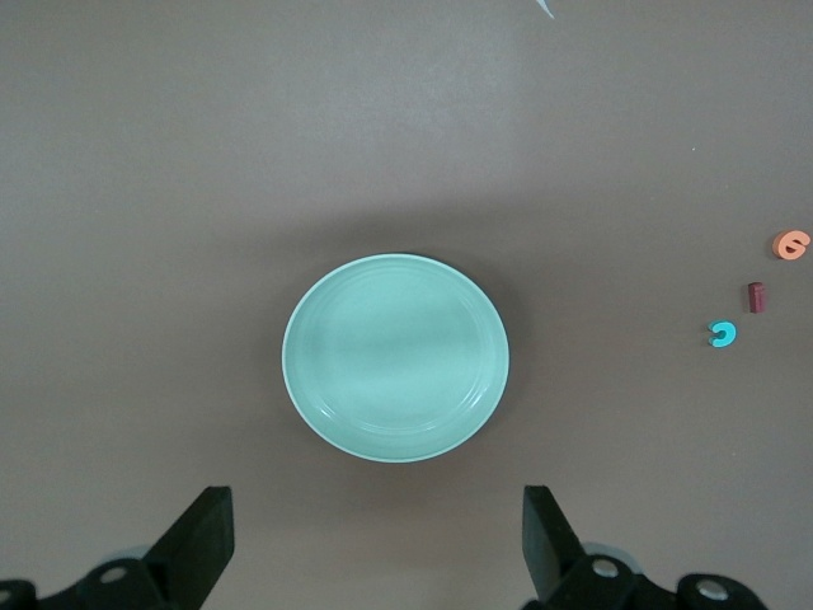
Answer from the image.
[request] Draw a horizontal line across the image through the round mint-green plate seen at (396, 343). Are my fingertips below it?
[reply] yes
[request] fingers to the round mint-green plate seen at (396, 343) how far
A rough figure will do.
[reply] 283 mm
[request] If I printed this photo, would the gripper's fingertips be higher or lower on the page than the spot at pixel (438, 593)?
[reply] higher
